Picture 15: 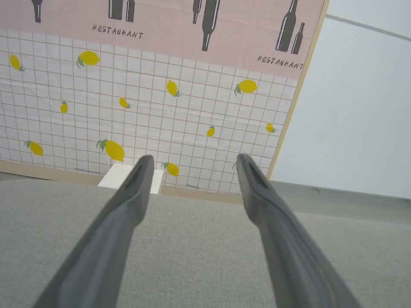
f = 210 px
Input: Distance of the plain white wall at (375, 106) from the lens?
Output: 107.5 centimetres
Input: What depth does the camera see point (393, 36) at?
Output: 94.5 centimetres
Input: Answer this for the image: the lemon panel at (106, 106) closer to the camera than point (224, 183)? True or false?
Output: true
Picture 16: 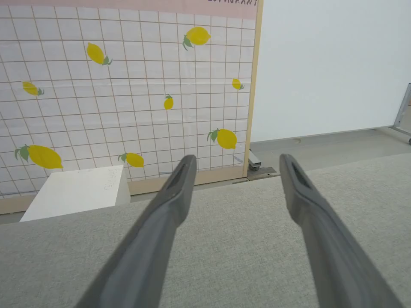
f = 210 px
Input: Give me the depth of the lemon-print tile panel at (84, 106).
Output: 65.2 centimetres
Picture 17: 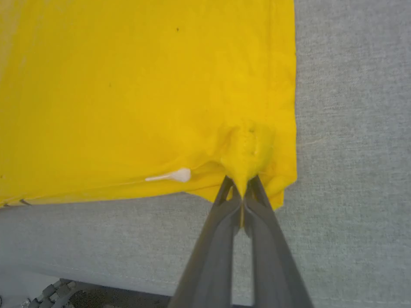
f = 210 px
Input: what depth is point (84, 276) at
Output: 19.4 centimetres
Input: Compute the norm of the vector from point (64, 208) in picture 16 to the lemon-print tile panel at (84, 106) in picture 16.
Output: 29.2 centimetres
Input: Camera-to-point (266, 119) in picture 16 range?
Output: 101.7 centimetres
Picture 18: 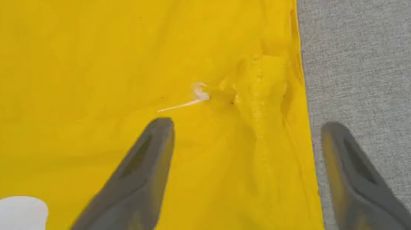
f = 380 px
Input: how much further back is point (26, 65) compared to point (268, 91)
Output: 8.1 centimetres
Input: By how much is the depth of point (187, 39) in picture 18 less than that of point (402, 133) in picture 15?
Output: 92.9 centimetres
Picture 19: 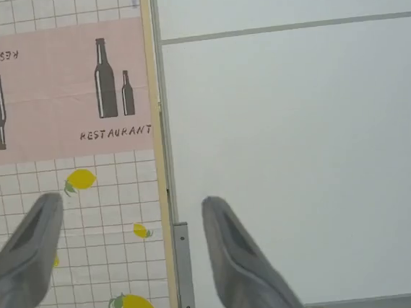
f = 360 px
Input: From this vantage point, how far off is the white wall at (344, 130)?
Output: 111.4 centimetres
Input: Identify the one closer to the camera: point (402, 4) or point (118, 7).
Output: point (118, 7)
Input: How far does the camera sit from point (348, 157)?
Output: 112.3 centimetres
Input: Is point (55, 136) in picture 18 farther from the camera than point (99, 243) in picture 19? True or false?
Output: false
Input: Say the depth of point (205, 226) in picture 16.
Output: 24.0 centimetres
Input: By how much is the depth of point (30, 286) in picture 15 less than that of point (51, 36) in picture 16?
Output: 34.9 centimetres
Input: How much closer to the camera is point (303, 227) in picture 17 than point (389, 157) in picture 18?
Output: 5.4 centimetres
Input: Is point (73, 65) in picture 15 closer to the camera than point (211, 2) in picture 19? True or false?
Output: true
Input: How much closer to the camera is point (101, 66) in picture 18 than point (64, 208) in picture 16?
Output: 34.3 centimetres
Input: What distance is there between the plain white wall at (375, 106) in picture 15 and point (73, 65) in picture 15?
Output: 138.6 centimetres
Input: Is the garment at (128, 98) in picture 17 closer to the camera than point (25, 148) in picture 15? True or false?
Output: true
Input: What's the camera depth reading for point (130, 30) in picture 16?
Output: 58.2 centimetres
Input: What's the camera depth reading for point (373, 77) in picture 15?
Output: 101.6 centimetres
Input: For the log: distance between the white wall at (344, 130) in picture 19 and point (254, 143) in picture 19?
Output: 25.2 centimetres
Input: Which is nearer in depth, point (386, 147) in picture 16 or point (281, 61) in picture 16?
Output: point (281, 61) in picture 16
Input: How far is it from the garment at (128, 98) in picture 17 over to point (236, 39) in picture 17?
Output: 9.1 centimetres
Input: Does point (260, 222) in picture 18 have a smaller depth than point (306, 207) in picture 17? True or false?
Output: false
